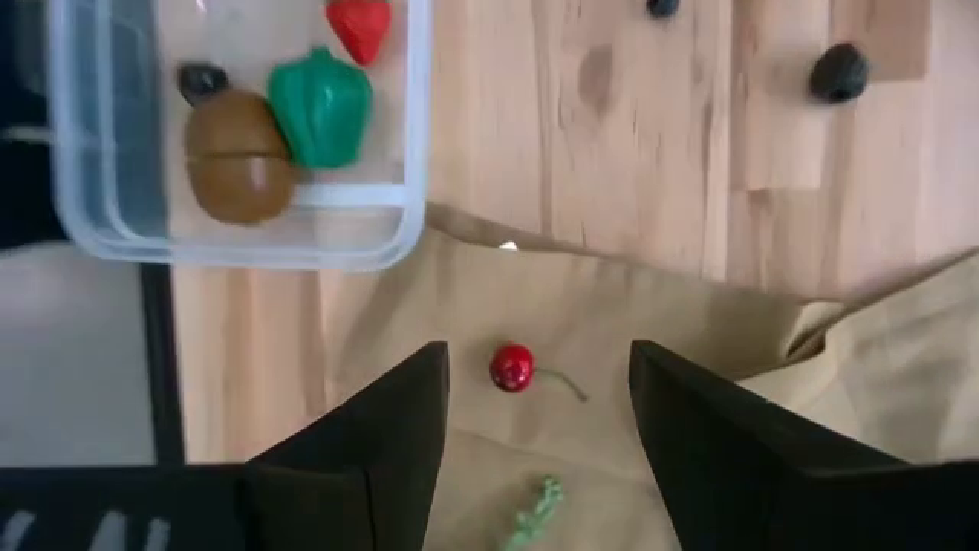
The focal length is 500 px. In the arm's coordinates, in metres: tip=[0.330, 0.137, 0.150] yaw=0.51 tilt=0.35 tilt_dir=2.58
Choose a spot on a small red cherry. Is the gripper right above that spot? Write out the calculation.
Small red cherry: pixel (513, 368)
Going straight down, the gripper lands at: (571, 296)
Gap right in the image ~ -0.028 m
Gap up in the image ~ -0.036 m
Image right, in the arm's axes = (cos(yaw), sin(yaw)) = (cos(0.51), sin(0.51)) = (0.873, 0.488)
Image up, in the arm's axes = (-sin(yaw), cos(yaw)) = (-0.488, 0.873)
Move = gap right * image right + gap up * image up = -0.028 * (0.873, 0.488) + (-0.036) * (-0.488, 0.873) = (-0.007, -0.045) m
Target = tip + move = (0.330, 0.137) + (-0.007, -0.045) = (0.323, 0.092) m
Length of the move = sqrt((-0.007)**2 + (-0.045)**2) = 0.046 m
Lined up (within 0.02 m)? 0.046 >= 0.02, so no
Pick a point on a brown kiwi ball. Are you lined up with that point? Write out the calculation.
Brown kiwi ball: pixel (239, 166)
Going straight down, the gripper lands at: (571, 296)
Gap right in the image ~ -0.158 m
Gap up in the image ~ 0.064 m
Image right, in the arm's axes = (cos(yaw), sin(yaw)) = (cos(0.51), sin(0.51)) = (0.873, 0.488)
Image up, in the arm's axes = (-sin(yaw), cos(yaw)) = (-0.488, 0.873)
Move = gap right * image right + gap up * image up = -0.158 * (0.873, 0.488) + 0.064 * (-0.488, 0.873) = (-0.169, -0.021) m
Target = tip + move = (0.330, 0.137) + (-0.169, -0.021) = (0.161, 0.116) m
Length of the move = sqrt((-0.169)**2 + (-0.021)**2) = 0.170 m
Lined up (within 0.02 m)? 0.170 >= 0.02, so no
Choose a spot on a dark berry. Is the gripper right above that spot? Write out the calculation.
Dark berry: pixel (201, 80)
Going straight down, the gripper lands at: (571, 296)
Gap right in the image ~ -0.196 m
Gap up in the image ~ 0.114 m
Image right, in the arm's axes = (cos(yaw), sin(yaw)) = (cos(0.51), sin(0.51)) = (0.873, 0.488)
Image up, in the arm's axes = (-sin(yaw), cos(yaw)) = (-0.488, 0.873)
Move = gap right * image right + gap up * image up = -0.196 * (0.873, 0.488) + 0.114 * (-0.488, 0.873) = (-0.227, 0.004) m
Target = tip + move = (0.330, 0.137) + (-0.227, 0.004) = (0.103, 0.141) m
Length of the move = sqrt((-0.227)**2 + 0.004**2) = 0.227 m
Lined up (within 0.02 m)? 0.227 >= 0.02, so no
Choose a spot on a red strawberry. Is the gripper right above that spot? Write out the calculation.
Red strawberry: pixel (360, 26)
Going straight down, the gripper lands at: (571, 296)
Gap right in the image ~ -0.101 m
Gap up in the image ~ 0.132 m
Image right, in the arm's axes = (cos(yaw), sin(yaw)) = (cos(0.51), sin(0.51)) = (0.873, 0.488)
Image up, in the arm's axes = (-sin(yaw), cos(yaw)) = (-0.488, 0.873)
Move = gap right * image right + gap up * image up = -0.101 * (0.873, 0.488) + 0.132 * (-0.488, 0.873) = (-0.153, 0.066) m
Target = tip + move = (0.330, 0.137) + (-0.153, 0.066) = (0.177, 0.203) m
Length of the move = sqrt((-0.153)**2 + 0.066**2) = 0.167 m
Lined up (within 0.02 m)? 0.167 >= 0.02, so no
